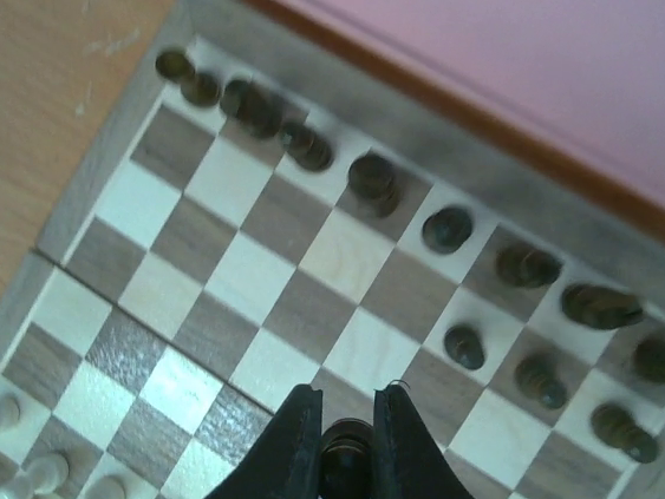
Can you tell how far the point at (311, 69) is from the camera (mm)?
roughly 200mm
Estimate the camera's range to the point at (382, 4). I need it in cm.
roughly 21.8cm
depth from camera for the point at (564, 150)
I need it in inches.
roughly 7.6in
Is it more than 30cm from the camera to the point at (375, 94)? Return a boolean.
false
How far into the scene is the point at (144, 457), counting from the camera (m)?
roughly 0.205m
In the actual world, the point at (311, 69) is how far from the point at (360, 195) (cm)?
roughly 8.1cm
